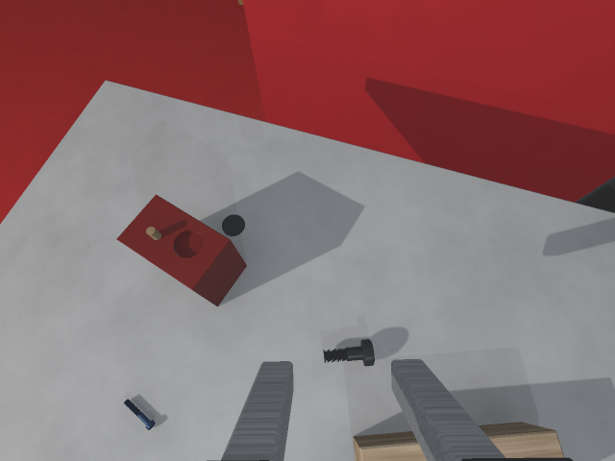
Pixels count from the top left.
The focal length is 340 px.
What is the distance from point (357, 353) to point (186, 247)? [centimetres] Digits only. 14.5
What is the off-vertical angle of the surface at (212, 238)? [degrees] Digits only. 90
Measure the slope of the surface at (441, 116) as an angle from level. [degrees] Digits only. 90
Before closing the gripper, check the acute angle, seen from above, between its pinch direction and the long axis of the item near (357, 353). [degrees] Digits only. 4
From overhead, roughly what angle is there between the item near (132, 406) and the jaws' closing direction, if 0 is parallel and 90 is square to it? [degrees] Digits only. 37
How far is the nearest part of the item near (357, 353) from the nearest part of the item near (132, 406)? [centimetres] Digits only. 12.9
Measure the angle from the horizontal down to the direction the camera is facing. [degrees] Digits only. 68
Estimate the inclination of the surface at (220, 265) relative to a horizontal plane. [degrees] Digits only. 90
